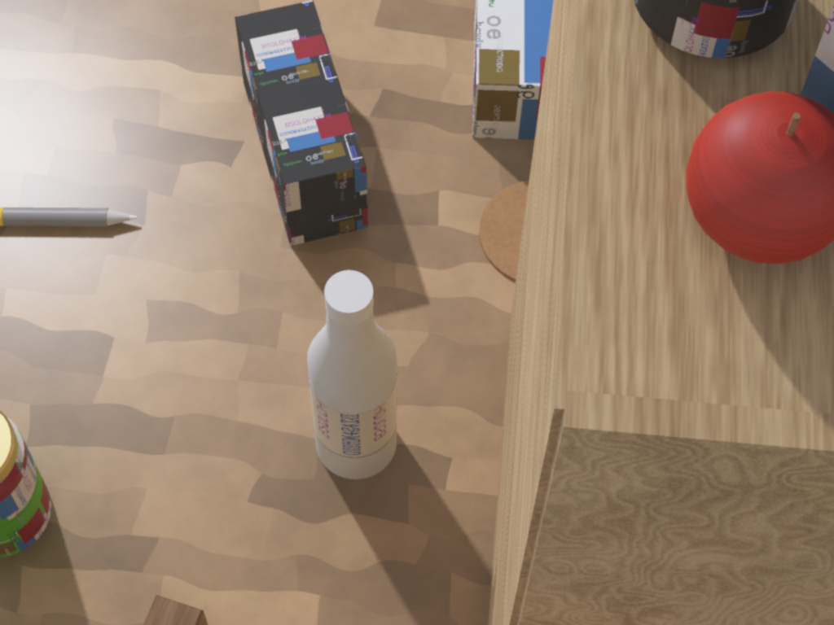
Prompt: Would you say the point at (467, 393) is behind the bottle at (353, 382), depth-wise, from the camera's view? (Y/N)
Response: Y

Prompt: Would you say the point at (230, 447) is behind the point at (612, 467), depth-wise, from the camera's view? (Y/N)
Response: Y

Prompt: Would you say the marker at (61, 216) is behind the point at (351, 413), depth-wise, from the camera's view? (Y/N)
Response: Y

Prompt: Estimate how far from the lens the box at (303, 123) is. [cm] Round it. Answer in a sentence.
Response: The z-distance from the camera to the box at (303, 123) is 124 cm.

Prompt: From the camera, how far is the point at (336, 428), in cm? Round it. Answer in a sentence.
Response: From the viewpoint of this photo, the point at (336, 428) is 113 cm away.

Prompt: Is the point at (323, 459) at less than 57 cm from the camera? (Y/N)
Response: N

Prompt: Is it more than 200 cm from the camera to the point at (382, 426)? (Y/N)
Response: N

